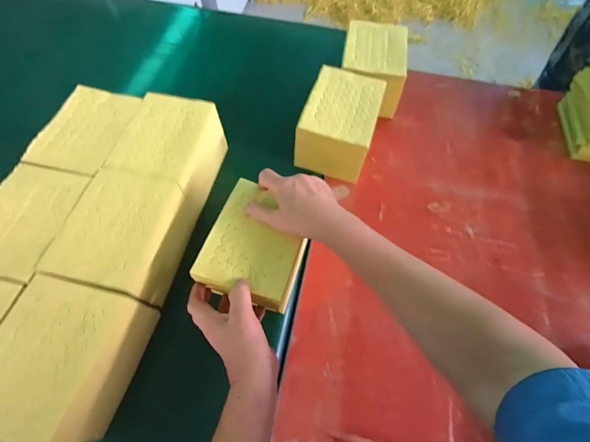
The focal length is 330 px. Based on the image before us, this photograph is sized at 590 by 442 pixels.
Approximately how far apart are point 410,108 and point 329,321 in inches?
19.23

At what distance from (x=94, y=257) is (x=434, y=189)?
21.88 inches

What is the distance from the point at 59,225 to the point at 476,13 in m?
2.633

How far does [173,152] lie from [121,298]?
0.221 metres

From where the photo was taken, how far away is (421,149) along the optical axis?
26.11 inches

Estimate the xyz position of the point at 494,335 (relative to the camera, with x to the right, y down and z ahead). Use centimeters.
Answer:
(17.5, 10.1, 28.9)

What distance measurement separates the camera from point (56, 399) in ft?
1.109

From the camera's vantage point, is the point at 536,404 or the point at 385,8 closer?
the point at 536,404

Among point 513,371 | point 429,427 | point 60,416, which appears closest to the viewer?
point 513,371

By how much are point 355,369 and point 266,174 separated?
0.298 meters

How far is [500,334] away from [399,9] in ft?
8.327

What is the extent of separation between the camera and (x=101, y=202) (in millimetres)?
451

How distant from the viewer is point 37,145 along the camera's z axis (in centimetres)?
48.9

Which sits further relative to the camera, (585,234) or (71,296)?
(585,234)

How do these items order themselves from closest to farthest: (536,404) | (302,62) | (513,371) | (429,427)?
1. (536,404)
2. (513,371)
3. (429,427)
4. (302,62)

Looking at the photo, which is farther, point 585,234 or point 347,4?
point 347,4

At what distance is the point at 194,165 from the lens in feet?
1.693

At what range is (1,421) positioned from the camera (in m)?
0.327

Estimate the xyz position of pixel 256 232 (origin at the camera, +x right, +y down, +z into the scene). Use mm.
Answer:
(-51, 15, 437)

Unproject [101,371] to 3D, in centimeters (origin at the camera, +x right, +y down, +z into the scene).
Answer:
(-22.1, 17.2, 37.6)

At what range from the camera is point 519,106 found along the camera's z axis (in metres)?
0.725

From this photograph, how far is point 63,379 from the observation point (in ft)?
1.142

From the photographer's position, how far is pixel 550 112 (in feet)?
2.329
